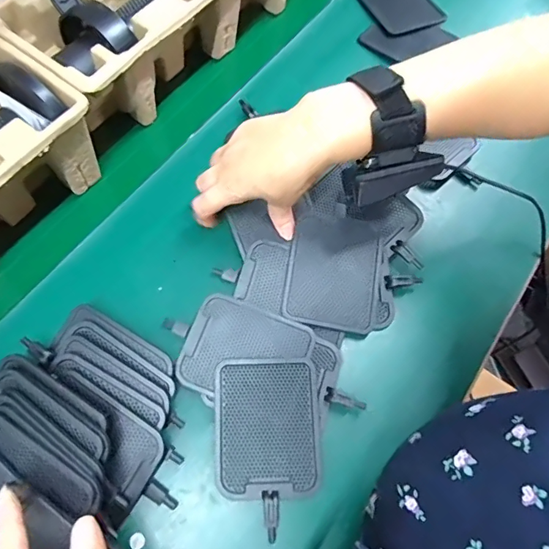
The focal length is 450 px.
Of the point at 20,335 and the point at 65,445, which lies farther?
the point at 20,335

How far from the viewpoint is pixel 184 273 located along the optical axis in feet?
1.328

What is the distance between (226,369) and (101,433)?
102mm

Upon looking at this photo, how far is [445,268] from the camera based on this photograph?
0.463 m

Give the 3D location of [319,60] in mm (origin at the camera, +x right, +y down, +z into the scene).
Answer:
(53, -255, 520)

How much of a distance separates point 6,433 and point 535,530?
31.1 centimetres

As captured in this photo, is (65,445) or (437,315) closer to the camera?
(65,445)

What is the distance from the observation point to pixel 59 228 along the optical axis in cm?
44.7

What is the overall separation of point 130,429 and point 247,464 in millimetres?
92

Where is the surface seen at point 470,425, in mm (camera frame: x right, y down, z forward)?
(93, 71, 225)

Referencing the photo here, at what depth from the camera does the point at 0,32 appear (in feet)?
1.198

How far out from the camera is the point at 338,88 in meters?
0.307

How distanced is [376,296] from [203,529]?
0.228m

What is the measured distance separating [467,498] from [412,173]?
0.723ft

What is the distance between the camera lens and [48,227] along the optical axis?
0.440m

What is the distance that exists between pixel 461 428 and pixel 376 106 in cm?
19.4

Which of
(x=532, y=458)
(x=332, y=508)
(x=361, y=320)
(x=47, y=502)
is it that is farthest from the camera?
(x=361, y=320)

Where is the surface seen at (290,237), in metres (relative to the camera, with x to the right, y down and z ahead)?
(0.014, -0.035, 0.405)

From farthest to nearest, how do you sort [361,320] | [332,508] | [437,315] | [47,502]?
[437,315], [361,320], [332,508], [47,502]

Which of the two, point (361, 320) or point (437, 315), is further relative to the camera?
point (437, 315)

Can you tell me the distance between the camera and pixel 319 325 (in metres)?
0.386

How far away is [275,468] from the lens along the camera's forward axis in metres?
0.351

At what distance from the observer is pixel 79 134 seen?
0.374 meters
